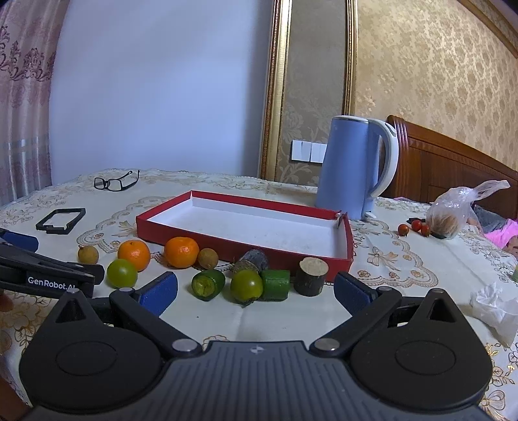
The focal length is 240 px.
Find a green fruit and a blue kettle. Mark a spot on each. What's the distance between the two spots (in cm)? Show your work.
Green fruit: pixel (247, 282), depth ≈ 23.4 cm
Blue kettle: pixel (349, 185), depth ≈ 50.1 cm
Difference in the image plane ≈ 25.2 cm
Depth difference = 50.1 - 23.4 = 26.7 cm
Total distance = sqrt(difference in the image plane^2 + depth difference^2) = sqrt(25.2^2 + 26.7^2) = 36.7 cm
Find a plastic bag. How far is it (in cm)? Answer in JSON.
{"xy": [446, 215], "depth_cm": 41.5}
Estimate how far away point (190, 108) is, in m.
1.015
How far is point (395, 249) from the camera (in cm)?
38.0
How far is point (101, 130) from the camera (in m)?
0.996
